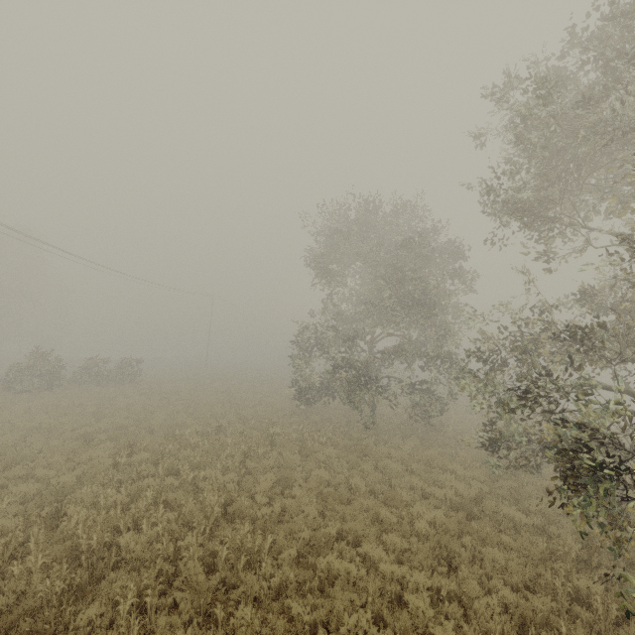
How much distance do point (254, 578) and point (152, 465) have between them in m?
7.57

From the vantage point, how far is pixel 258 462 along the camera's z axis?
12.3m

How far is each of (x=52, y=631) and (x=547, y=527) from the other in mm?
11373

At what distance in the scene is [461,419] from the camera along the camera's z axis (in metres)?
23.1

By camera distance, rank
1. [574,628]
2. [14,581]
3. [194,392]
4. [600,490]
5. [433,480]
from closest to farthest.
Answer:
1. [600,490]
2. [574,628]
3. [14,581]
4. [433,480]
5. [194,392]

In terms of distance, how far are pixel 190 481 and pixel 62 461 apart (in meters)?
5.13

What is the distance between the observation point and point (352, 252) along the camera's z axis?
72.0 feet

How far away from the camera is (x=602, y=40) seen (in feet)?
25.0

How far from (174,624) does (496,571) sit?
22.0 ft

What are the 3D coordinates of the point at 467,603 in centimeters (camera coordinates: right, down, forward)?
(297, 565, 627)

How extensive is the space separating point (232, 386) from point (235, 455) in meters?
19.2

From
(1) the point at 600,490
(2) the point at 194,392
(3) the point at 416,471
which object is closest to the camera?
(1) the point at 600,490

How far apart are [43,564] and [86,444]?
906 cm

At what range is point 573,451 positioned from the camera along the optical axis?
209 inches

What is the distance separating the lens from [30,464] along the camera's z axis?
1130cm

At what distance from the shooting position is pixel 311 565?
23.9 ft

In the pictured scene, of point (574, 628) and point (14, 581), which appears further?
point (14, 581)

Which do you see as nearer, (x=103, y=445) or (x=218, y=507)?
(x=218, y=507)

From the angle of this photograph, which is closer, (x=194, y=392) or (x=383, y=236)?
(x=383, y=236)

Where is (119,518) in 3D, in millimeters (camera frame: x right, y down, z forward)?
(-4822, 4894, 7734)

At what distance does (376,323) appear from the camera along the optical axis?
2100cm

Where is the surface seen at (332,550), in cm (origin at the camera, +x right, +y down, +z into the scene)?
(37, 554, 756)

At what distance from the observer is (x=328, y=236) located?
1925cm
